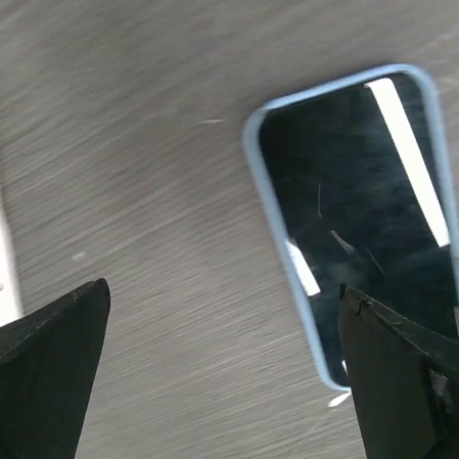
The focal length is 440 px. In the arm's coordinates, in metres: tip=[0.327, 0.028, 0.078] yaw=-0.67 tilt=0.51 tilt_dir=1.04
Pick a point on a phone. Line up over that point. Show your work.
Phone: pixel (346, 145)
Going straight down, the gripper lands at: (234, 228)
Gap right in the picture ≈ 0.048 m
Gap up in the picture ≈ 0.042 m
Picture right, in the arm's axes = (cos(yaw), sin(yaw)) = (cos(-0.67), sin(-0.67)) = (0.784, -0.621)
Picture up, in the arm's axes = (-sin(yaw), cos(yaw)) = (0.621, 0.784)
Move = gap right × picture right + gap up × picture up = 0.048 × (0.784, -0.621) + 0.042 × (0.621, 0.784) = (0.064, 0.003) m
New position = tip + move = (0.327, 0.028) + (0.064, 0.003) = (0.391, 0.031) m
Length of the move = √(0.064² + 0.003²) = 0.064 m
Lined up before the move (within 0.02 m)? 0.064 ≥ 0.02, so no
